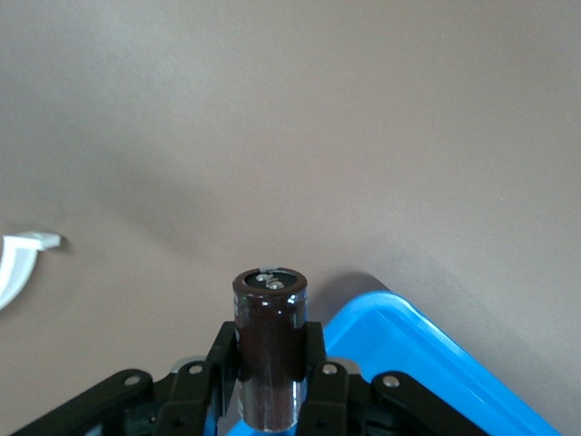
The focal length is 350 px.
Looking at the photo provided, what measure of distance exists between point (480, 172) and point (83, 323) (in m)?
0.358

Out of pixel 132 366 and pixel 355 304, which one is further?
pixel 132 366

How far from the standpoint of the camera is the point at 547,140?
0.297 m

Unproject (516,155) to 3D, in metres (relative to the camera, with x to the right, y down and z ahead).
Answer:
(0.190, -0.056, 0.297)

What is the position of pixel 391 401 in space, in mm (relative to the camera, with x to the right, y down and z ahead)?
(28, 52, 101)

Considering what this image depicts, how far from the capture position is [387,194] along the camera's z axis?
0.294 meters

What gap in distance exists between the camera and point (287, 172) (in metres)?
0.286

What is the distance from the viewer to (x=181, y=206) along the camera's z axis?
0.933 feet

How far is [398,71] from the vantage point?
0.281 meters

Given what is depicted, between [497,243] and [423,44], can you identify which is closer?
[423,44]

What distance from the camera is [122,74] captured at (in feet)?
0.880

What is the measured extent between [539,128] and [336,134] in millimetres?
175

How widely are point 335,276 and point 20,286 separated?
0.254 meters

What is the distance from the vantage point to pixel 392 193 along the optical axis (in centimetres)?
29.4

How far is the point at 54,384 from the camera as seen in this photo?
0.974ft

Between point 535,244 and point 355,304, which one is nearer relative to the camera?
point 355,304

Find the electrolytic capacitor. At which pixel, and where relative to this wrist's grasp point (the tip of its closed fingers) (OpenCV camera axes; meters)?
(270, 350), offset (0.002, -0.014, -0.034)

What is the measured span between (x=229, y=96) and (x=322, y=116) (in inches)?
2.97
